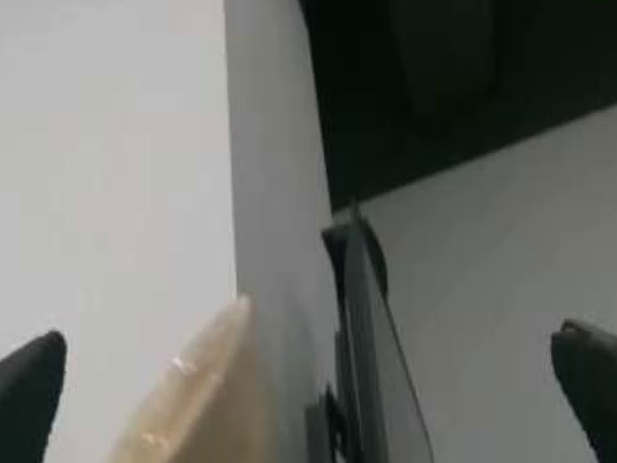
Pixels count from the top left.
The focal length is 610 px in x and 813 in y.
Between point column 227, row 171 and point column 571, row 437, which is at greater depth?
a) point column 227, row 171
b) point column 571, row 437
b)
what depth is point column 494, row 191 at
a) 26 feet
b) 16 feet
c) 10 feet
c)
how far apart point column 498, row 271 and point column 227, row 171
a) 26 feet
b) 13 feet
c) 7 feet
c)
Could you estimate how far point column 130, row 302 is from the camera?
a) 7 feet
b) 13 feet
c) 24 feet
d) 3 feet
d)
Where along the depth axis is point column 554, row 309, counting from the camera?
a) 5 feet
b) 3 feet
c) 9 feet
c)
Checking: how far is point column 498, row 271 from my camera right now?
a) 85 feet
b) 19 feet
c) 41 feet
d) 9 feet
d)
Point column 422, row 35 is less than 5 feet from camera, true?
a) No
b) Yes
a)
